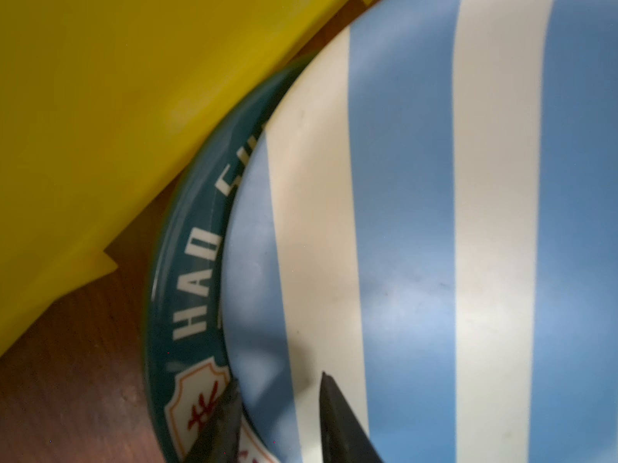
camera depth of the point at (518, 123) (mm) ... 104
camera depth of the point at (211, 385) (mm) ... 88
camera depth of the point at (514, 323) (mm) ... 110
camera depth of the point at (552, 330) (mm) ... 111
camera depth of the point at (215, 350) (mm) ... 92
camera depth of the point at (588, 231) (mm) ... 107
